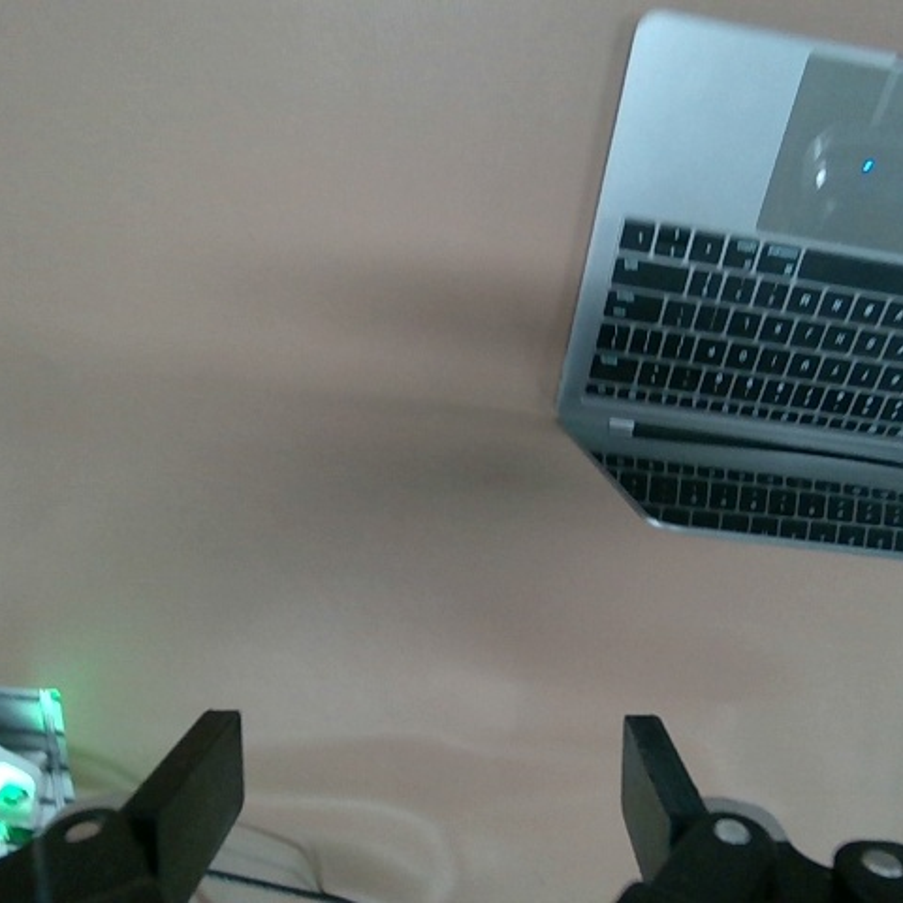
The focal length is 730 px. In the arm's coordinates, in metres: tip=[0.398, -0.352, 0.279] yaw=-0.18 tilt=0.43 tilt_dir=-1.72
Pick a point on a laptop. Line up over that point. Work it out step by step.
Laptop: at (815, 318)
Spot straight below the gripper: (450, 323)
Gap right in the picture ~ 0.205 m
Gap up in the picture ~ -0.001 m
Picture right, in the arm's axes = (cos(yaw), sin(yaw)) = (cos(-0.18), sin(-0.18)) = (0.984, -0.179)
Picture up, in the arm's axes = (-sin(yaw), cos(yaw)) = (0.179, 0.984)
Move = gap right * picture right + gap up * picture up = 0.205 * (0.984, -0.179) + (-0.001) * (0.179, 0.984) = (0.202, -0.038) m
Goal = tip + move = (0.398, -0.352) + (0.202, -0.038) = (0.600, -0.390) m
Length of the move = sqrt(0.202**2 + (-0.038)**2) = 0.206 m
Lined up before the move (within 0.02 m)? 0.206 >= 0.02, so no
